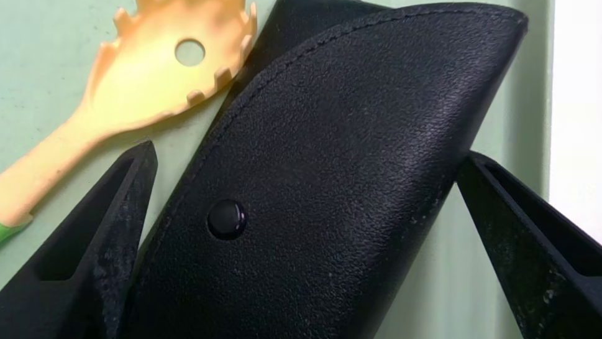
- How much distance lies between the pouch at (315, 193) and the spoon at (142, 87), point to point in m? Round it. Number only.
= 0.07
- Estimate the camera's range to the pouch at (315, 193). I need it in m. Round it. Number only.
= 0.09
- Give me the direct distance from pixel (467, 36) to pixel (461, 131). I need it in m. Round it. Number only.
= 0.02
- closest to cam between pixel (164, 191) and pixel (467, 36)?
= pixel (467, 36)
